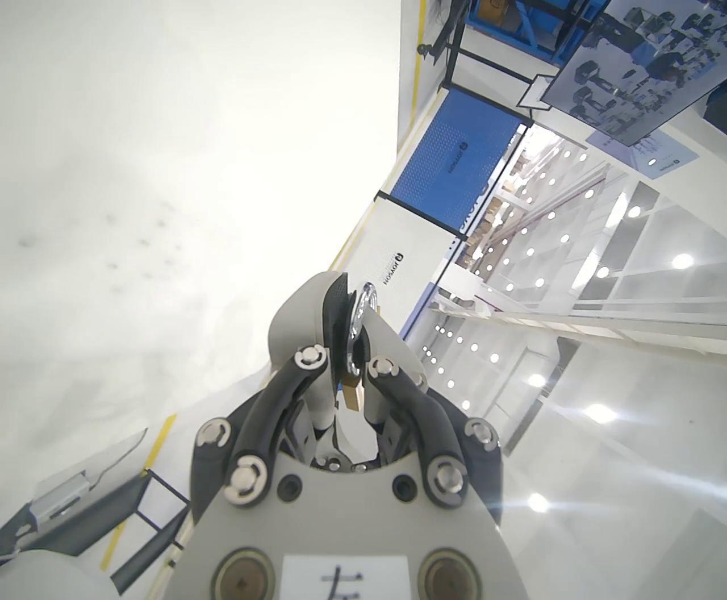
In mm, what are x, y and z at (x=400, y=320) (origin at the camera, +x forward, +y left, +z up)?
(3206, -549, -232)

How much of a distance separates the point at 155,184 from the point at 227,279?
0.15 m

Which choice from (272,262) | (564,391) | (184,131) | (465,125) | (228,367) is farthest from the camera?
(564,391)

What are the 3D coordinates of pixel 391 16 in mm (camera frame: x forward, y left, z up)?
(270, -40, 303)

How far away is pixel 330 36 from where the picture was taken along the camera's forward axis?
22.0 cm

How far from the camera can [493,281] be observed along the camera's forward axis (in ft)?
31.48

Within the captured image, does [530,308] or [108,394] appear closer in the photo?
[108,394]

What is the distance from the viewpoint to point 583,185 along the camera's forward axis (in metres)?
6.59

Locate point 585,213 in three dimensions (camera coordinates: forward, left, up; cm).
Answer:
(653.6, -585.5, 218.0)

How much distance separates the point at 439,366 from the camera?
11.11 m

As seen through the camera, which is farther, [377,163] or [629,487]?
[629,487]

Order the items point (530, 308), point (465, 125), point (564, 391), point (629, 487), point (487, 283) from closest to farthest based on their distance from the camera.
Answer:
point (465, 125) → point (629, 487) → point (564, 391) → point (530, 308) → point (487, 283)

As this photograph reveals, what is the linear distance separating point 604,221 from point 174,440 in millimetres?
8617

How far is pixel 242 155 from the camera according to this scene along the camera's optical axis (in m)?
0.22

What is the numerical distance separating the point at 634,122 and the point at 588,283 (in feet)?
20.53

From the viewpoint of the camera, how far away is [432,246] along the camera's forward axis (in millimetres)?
3095

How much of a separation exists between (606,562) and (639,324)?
459.2 cm

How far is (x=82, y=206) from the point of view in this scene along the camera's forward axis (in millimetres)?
141

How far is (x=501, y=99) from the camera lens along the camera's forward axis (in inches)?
101.80

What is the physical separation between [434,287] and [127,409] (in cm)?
314.1

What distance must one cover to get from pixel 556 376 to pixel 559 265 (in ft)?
10.14

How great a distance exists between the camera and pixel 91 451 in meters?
0.27

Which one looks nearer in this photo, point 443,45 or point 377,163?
point 377,163
